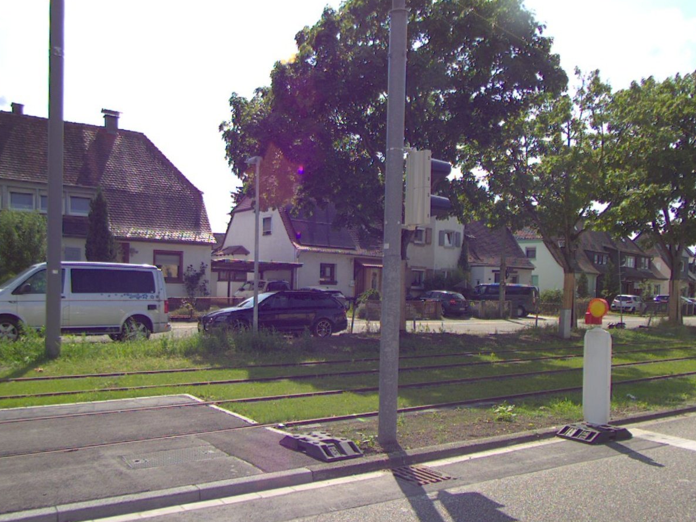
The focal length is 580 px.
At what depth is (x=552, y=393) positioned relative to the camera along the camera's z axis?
30.0 feet

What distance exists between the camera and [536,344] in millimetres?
17953

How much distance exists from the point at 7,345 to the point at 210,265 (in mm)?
22368

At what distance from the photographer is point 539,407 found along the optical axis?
8080 mm

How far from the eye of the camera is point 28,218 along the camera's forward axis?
69.9 feet

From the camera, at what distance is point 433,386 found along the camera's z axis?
9671 millimetres

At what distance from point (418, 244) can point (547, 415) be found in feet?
106

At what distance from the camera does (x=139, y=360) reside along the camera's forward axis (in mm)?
10969

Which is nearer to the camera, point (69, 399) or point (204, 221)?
point (69, 399)

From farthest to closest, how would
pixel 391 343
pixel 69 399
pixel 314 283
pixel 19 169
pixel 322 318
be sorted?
pixel 314 283
pixel 19 169
pixel 322 318
pixel 69 399
pixel 391 343

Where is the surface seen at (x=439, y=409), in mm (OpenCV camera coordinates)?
(1218, 1919, 7744)

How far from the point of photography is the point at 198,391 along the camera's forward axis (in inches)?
321

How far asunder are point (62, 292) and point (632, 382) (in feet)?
39.8

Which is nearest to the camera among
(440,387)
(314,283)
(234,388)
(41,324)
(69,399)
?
(69,399)

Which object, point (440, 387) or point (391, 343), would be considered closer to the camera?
point (391, 343)

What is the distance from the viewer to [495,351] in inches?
615

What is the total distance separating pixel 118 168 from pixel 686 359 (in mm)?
25662

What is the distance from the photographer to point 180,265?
28571mm

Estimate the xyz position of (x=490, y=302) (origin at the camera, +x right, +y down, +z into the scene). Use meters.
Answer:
(8.28, 2.40, 34.75)

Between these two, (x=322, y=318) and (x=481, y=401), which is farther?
(x=322, y=318)

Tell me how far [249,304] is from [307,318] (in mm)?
2938

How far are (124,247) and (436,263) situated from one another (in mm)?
21809

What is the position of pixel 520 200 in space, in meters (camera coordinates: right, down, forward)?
(7.36, -2.45, 25.88)
